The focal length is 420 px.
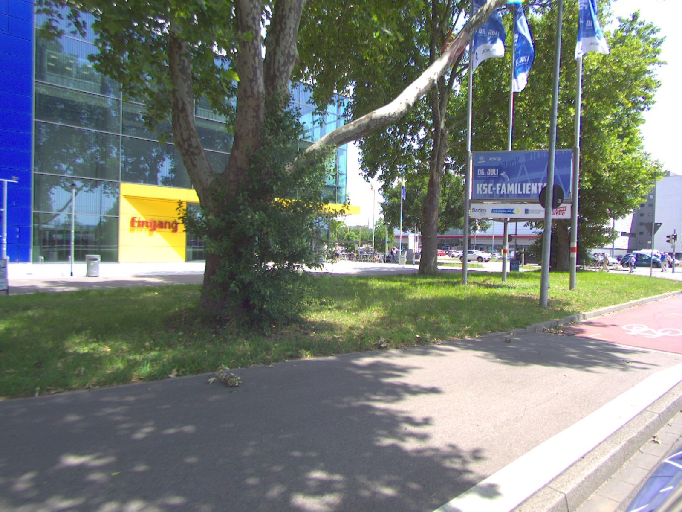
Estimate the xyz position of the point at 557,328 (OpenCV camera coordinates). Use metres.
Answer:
(4.17, 1.34, 8.21)

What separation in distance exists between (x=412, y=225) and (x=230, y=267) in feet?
158

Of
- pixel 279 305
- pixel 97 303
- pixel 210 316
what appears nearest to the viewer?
pixel 279 305

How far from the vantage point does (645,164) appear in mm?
24704

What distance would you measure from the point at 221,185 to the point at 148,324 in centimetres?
222

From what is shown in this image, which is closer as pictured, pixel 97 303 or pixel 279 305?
pixel 279 305

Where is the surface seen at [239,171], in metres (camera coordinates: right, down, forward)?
(-1.51, -1.20, 6.25)

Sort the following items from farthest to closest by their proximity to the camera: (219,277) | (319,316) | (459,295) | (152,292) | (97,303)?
1. (152,292)
2. (459,295)
3. (97,303)
4. (319,316)
5. (219,277)

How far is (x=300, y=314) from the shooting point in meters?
6.78

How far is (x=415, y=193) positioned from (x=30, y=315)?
47.2 m

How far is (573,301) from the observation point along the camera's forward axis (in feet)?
34.6

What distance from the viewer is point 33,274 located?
19.8m

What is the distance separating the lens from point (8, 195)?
78.1 ft

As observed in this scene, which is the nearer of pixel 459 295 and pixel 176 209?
pixel 176 209

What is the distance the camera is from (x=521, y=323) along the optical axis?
26.3ft

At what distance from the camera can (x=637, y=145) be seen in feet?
95.1

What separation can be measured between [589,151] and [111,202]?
91.9 feet

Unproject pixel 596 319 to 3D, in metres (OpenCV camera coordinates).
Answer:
(5.60, 1.33, 9.35)

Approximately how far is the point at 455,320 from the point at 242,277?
414 centimetres

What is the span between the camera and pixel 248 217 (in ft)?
18.7

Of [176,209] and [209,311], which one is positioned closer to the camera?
[176,209]

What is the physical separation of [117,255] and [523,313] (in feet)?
86.1

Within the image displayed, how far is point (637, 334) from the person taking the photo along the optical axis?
776 cm
